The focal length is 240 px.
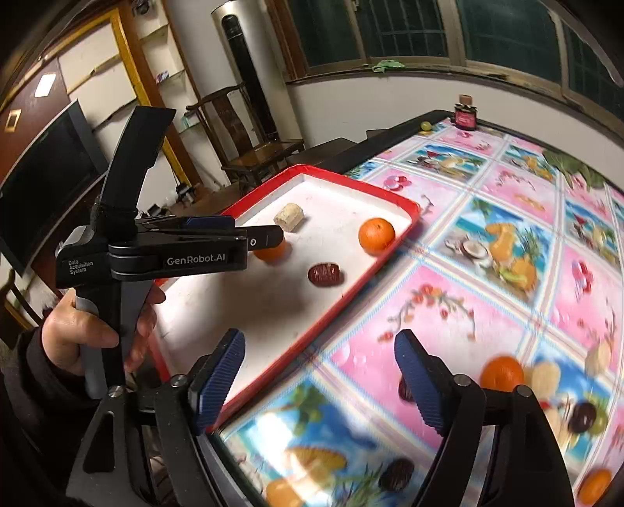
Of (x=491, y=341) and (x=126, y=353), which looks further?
(x=491, y=341)

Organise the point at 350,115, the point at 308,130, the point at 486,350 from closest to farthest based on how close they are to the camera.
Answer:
the point at 486,350, the point at 350,115, the point at 308,130

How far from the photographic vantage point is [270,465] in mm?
130

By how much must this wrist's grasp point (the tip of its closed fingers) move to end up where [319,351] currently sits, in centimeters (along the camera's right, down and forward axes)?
(0.0, 3.2, 6.0)

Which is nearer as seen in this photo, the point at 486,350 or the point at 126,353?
the point at 126,353

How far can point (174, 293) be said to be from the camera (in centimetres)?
26.3

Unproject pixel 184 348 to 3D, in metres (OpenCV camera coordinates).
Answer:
(-0.138, 0.082, 0.208)

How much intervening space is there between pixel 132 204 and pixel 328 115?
1931mm

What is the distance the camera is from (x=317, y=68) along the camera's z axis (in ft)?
4.706

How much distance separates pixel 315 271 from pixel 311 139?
6.867ft

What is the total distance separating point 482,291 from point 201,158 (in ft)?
6.894

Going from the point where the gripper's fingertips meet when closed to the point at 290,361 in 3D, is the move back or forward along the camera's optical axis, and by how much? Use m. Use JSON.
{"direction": "forward", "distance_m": 0.046}

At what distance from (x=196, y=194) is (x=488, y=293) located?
73.37 inches

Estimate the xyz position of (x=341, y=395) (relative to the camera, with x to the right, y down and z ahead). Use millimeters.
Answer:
(16, 95, 161)

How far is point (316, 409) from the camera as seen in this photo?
15.7 cm

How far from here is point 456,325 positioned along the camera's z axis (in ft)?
0.567

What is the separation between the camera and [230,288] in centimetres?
24.7

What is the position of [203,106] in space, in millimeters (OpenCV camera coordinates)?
(-782, -1094, 1210)

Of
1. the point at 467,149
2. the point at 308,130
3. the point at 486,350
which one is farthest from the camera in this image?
the point at 308,130

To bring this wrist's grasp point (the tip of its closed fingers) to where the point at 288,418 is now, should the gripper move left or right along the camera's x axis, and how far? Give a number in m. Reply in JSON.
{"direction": "left", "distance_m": 0.024}

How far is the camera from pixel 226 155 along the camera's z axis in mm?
1447

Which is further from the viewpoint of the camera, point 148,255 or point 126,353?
point 126,353

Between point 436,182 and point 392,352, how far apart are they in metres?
0.260

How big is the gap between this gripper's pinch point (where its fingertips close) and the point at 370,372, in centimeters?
6.9

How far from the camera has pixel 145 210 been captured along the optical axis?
154.3cm

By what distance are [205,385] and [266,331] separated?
0.446 ft

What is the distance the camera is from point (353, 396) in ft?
0.518
